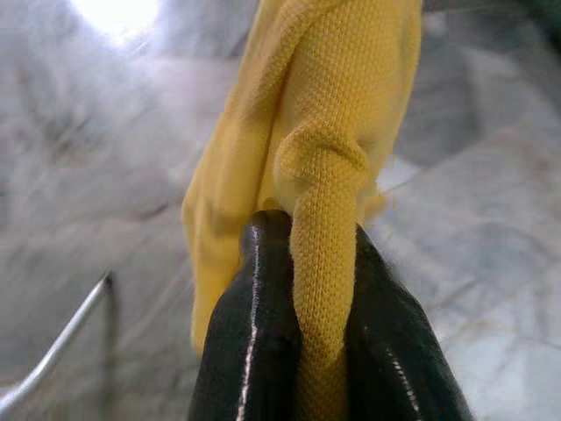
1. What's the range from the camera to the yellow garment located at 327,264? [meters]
About 0.06 meters from the camera.
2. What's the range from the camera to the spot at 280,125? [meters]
About 0.08 meters from the camera.
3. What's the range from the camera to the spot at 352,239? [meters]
About 0.06 meters from the camera.
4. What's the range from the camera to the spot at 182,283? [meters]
About 0.72 meters from the camera.
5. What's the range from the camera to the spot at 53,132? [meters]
About 0.88 meters from the camera.
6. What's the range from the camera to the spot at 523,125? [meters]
About 0.88 meters from the camera.
